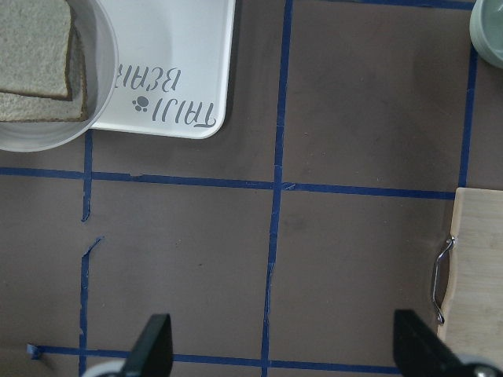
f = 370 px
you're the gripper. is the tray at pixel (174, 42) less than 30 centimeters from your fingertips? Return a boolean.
false
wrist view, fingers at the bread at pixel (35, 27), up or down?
up
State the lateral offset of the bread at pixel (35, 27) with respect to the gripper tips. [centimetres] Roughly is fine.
22 to the left
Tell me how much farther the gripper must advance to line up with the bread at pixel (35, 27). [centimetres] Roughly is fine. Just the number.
20
